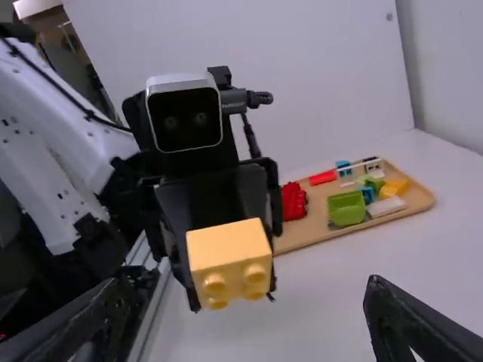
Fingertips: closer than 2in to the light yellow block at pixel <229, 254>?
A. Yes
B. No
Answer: A.
